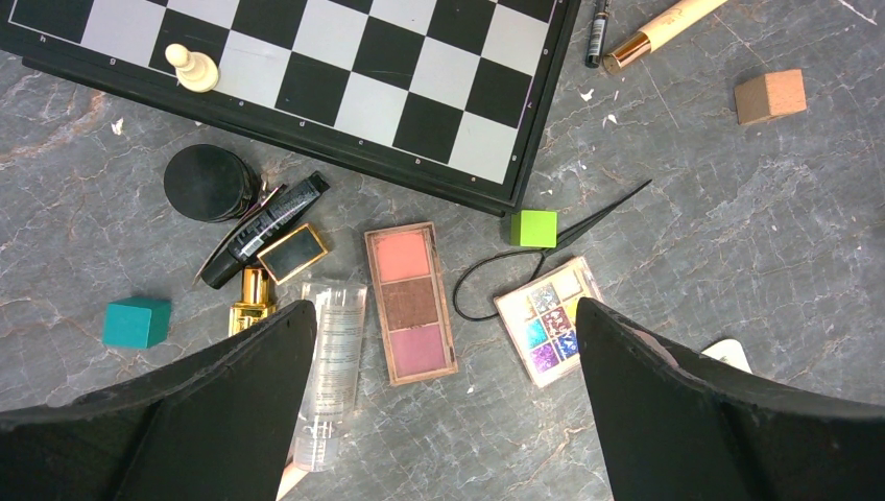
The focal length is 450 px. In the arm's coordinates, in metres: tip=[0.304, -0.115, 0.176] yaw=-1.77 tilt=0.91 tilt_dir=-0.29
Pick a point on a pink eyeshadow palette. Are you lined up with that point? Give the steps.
Pink eyeshadow palette: pixel (404, 260)
Going straight down, the gripper lands at: (417, 284)
Gap right in the image ~ -0.008 m
Gap up in the image ~ 0.017 m
Image right, in the arm's axes = (cos(yaw), sin(yaw)) = (cos(-1.77), sin(-1.77)) = (-0.198, -0.980)
Image up, in the arm's axes = (-sin(yaw), cos(yaw)) = (0.980, -0.198)
Move = gap right * image right + gap up * image up = -0.008 * (-0.198, -0.980) + 0.017 * (0.980, -0.198) = (0.018, 0.004) m
New position = tip + move = (0.304, -0.115) + (0.018, 0.004) = (0.322, -0.111) m
Distance to move = sqrt(0.018**2 + 0.004**2) = 0.018 m
Lined up (within 0.02 m)? 0.018 < 0.02, so yes
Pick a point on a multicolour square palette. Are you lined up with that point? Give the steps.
Multicolour square palette: pixel (539, 308)
Going straight down, the gripper lands at: (417, 284)
Gap right in the image ~ 0.086 m
Gap up in the image ~ -0.017 m
Image right, in the arm's axes = (cos(yaw), sin(yaw)) = (cos(-1.77), sin(-1.77)) = (-0.198, -0.980)
Image up, in the arm's axes = (-sin(yaw), cos(yaw)) = (0.980, -0.198)
Move = gap right * image right + gap up * image up = 0.086 * (-0.198, -0.980) + (-0.017) * (0.980, -0.198) = (-0.034, -0.081) m
New position = tip + move = (0.304, -0.115) + (-0.034, -0.081) = (0.270, -0.196) m
Distance to move = sqrt((-0.034)**2 + (-0.081)**2) = 0.088 m
Lined up (within 0.02 m)? 0.088 >= 0.02, so no
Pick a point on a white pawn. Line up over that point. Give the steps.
White pawn: pixel (194, 65)
Going straight down, the gripper lands at: (417, 284)
Gap right in the image ~ -0.121 m
Gap up in the image ~ 0.120 m
Image right, in the arm's axes = (cos(yaw), sin(yaw)) = (cos(-1.77), sin(-1.77)) = (-0.198, -0.980)
Image up, in the arm's axes = (-sin(yaw), cos(yaw)) = (0.980, -0.198)
Move = gap right * image right + gap up * image up = -0.121 * (-0.198, -0.980) + 0.120 * (0.980, -0.198) = (0.142, 0.095) m
New position = tip + move = (0.304, -0.115) + (0.142, 0.095) = (0.446, -0.020) m
Distance to move = sqrt(0.142**2 + 0.095**2) = 0.171 m
Lined up before moving (within 0.02 m)? 0.171 >= 0.02, so no
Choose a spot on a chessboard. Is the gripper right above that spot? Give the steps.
Chessboard: pixel (398, 88)
Going straight down, the gripper lands at: (417, 284)
Gap right in the image ~ -0.013 m
Gap up in the image ~ 0.120 m
Image right, in the arm's axes = (cos(yaw), sin(yaw)) = (cos(-1.77), sin(-1.77)) = (-0.198, -0.980)
Image up, in the arm's axes = (-sin(yaw), cos(yaw)) = (0.980, -0.198)
Move = gap right * image right + gap up * image up = -0.013 * (-0.198, -0.980) + 0.120 * (0.980, -0.198) = (0.120, -0.011) m
New position = tip + move = (0.304, -0.115) + (0.120, -0.011) = (0.424, -0.126) m
Distance to move = sqrt(0.120**2 + (-0.011)**2) = 0.121 m
Lined up (within 0.02 m)? 0.121 >= 0.02, so no
